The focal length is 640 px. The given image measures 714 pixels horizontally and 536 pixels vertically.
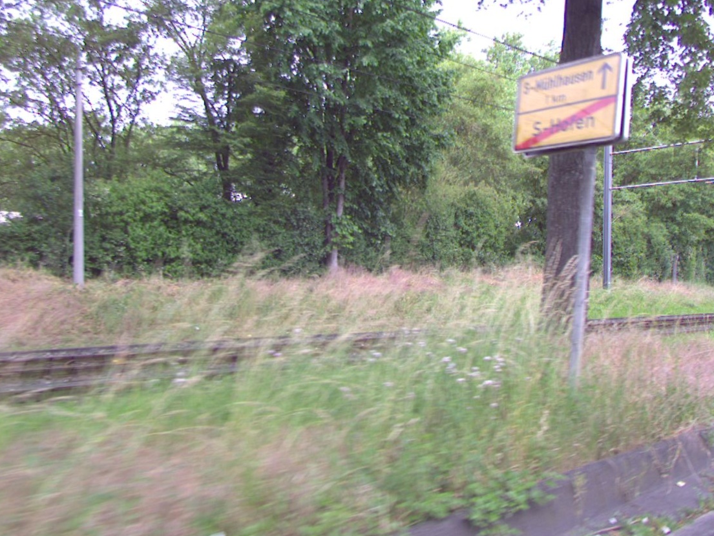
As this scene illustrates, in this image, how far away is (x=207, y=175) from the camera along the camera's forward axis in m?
18.3

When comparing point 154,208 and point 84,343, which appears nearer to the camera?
point 84,343

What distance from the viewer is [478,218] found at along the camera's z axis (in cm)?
2713

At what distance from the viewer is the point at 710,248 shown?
44496mm

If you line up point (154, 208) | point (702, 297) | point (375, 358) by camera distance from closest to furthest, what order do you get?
1. point (375, 358)
2. point (154, 208)
3. point (702, 297)

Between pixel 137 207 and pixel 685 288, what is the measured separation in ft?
108

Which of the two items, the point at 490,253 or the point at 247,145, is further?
the point at 490,253

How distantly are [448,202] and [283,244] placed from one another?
29.6ft

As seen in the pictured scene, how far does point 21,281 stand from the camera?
14710 mm

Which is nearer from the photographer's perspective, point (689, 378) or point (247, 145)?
point (689, 378)

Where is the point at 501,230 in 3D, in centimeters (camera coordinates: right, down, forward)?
(633, -157, 2828)

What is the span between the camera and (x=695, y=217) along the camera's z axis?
38827 mm

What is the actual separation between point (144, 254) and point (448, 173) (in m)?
13.1

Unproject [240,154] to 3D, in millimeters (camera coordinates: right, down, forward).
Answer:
(-3833, -3569, 20977)

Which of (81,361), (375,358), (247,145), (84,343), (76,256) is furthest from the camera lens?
(247,145)

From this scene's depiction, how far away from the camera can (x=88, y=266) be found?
1688cm

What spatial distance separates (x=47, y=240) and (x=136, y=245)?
2.19m

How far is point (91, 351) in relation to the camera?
12.8m

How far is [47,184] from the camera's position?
1629 centimetres

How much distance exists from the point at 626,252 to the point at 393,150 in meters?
18.9

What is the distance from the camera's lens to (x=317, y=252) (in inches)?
817

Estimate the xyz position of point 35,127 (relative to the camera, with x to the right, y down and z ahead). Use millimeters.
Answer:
(-9816, -4147, 19529)

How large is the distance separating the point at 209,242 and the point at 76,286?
423 centimetres
